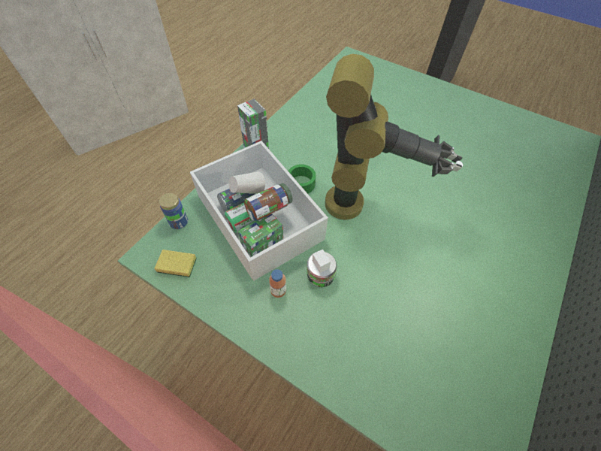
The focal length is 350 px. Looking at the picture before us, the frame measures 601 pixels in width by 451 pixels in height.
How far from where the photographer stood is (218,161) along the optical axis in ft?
3.724

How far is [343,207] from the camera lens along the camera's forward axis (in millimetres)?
1146

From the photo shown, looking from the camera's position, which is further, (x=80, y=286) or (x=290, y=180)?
(x=80, y=286)

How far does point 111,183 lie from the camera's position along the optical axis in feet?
7.925

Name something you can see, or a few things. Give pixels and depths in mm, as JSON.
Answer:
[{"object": "sponge", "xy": [176, 263], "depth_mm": 1033}, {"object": "jar", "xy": [173, 210], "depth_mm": 1048}, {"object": "box", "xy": [261, 234], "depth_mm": 1030}, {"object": "cup", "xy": [247, 183], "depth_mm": 1047}]

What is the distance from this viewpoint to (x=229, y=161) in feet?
3.810

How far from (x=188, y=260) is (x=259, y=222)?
0.235 meters

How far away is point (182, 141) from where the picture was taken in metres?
2.653

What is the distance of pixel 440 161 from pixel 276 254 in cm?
50.5

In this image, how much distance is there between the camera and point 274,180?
4.061 feet

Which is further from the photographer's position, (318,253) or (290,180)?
(290,180)

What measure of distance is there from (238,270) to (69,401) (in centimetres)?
129.5

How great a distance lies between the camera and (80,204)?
2311 millimetres

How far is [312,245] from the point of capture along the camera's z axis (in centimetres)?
109.6

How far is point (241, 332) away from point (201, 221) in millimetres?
397

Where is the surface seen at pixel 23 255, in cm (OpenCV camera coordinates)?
(-164.4, 17.6, 209.3)

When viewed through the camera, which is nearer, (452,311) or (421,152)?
(421,152)

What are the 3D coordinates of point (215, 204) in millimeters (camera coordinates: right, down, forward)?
(-284, -72, 1185)
